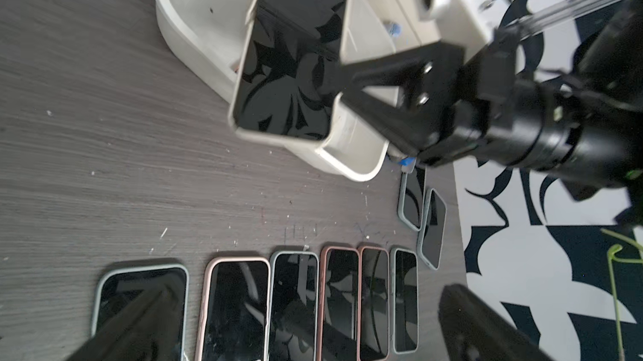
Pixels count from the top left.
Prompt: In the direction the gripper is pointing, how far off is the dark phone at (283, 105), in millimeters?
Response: 124

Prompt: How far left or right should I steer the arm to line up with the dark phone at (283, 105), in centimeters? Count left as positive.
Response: 1.1

